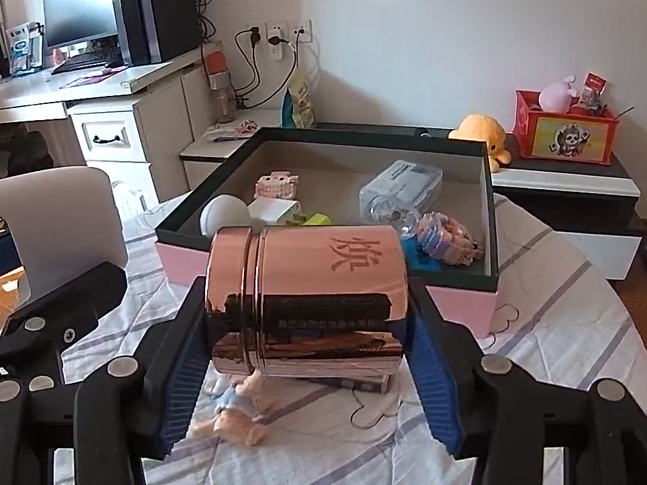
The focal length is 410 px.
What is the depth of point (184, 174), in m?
1.37
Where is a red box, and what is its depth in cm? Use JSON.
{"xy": [582, 137], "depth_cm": 107.8}
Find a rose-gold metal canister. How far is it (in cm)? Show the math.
Position in the image: (296, 300)
Endpoints: (205, 303), (407, 303)
Size in pixels = 407 - 205 = 202 px
Real size: about 5.0 cm
Distance from the camera = focal length * real size / size in pixels = 410 * 5.0 / 202 = 10.1 cm
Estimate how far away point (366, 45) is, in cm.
137.7
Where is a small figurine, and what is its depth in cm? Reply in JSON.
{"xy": [237, 418], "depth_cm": 21.2}
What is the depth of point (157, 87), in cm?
121.1
